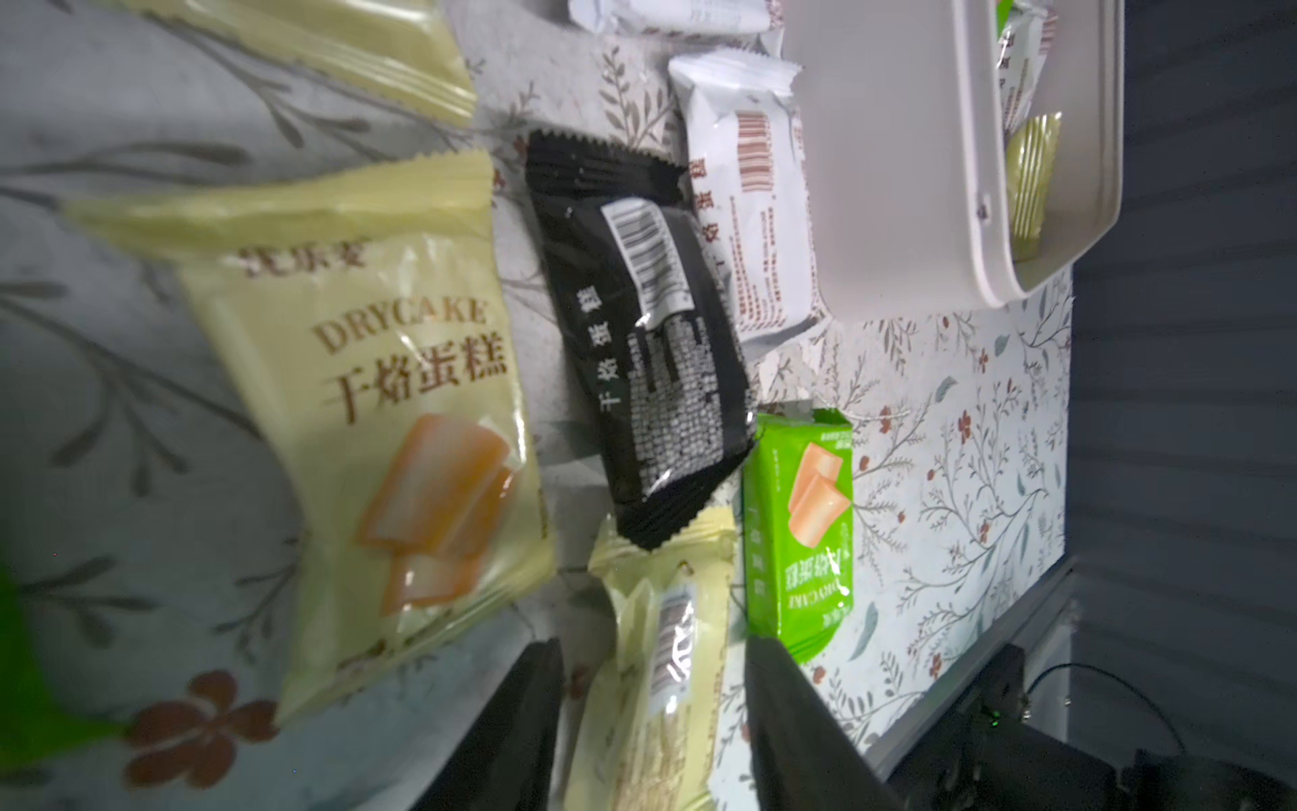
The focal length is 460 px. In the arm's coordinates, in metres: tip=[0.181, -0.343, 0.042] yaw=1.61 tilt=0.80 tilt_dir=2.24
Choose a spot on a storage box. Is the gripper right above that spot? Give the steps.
Storage box: pixel (898, 88)
Spot straight below the gripper: (612, 636)
Offset right in the image ≈ 0.082 m
Offset up in the image ≈ 0.135 m
Image right, in the arm's axes = (cos(yaw), sin(yaw)) = (cos(1.61), sin(1.61)) = (-0.039, 0.999)
Image up, in the arm's axes = (-sin(yaw), cos(yaw)) = (-0.999, -0.039)
Move = offset right · image right + offset up · image up = 0.082 · (-0.039, 0.999) + 0.135 · (-0.999, -0.039) = (-0.138, 0.077) m
Target = tip + move = (0.181, -0.343) + (-0.138, 0.077) = (0.043, -0.266) m
Distance to move = √((-0.138)² + 0.077²) = 0.158 m
Lined up (within 0.02 m)? 0.158 ≥ 0.02, so no
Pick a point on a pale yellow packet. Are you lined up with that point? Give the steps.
Pale yellow packet: pixel (385, 46)
Spot straight below the gripper: (612, 636)
Offset right in the image ≈ -0.045 m
Offset up in the image ≈ 0.105 m
Image right, in the arm's axes = (cos(yaw), sin(yaw)) = (cos(1.61), sin(1.61)) = (-0.039, 0.999)
Image up, in the arm's axes = (-sin(yaw), cos(yaw)) = (-0.999, -0.039)
Move = offset right · image right + offset up · image up = -0.045 · (-0.039, 0.999) + 0.105 · (-0.999, -0.039) = (-0.103, -0.049) m
Target = tip + move = (0.181, -0.343) + (-0.103, -0.049) = (0.078, -0.392) m
Distance to move = √((-0.103)² + (-0.049)²) = 0.114 m
Lined up (within 0.02 m)? 0.114 ≥ 0.02, so no
